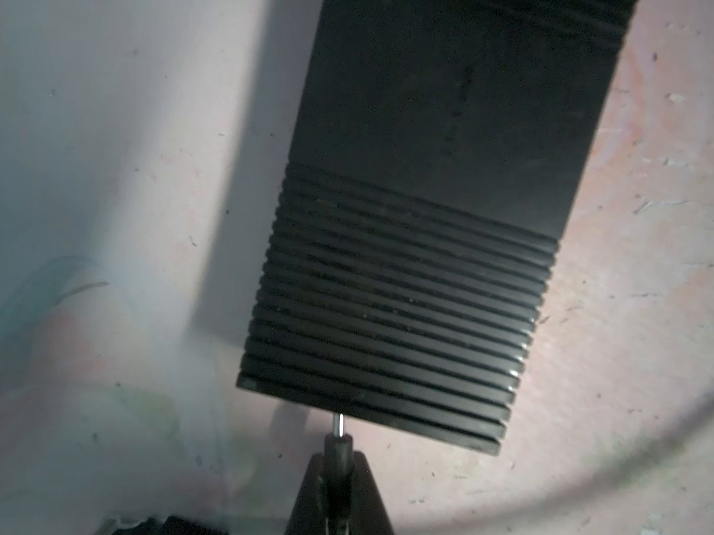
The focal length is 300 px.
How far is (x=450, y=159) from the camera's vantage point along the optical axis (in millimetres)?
81

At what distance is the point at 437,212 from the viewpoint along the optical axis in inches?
3.09

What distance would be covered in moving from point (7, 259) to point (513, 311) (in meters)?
0.150

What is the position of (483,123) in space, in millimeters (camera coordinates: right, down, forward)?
(32, -34, 82)

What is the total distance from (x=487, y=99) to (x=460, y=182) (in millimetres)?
21

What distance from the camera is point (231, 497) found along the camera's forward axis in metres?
0.095

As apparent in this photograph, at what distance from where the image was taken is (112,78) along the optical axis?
8.9 cm

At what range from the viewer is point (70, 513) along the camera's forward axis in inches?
3.58

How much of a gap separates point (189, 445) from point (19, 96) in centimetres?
11.4

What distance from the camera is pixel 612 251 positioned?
0.341ft

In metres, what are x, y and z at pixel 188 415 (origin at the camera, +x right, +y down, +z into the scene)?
(-0.057, 0.046, 0.093)

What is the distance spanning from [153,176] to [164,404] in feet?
0.226

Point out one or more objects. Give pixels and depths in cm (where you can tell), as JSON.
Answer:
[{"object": "switch", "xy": [419, 232]}, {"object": "plug", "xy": [338, 451], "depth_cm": 7.5}]

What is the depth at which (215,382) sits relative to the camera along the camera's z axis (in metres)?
0.094

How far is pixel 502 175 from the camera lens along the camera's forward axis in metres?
0.080
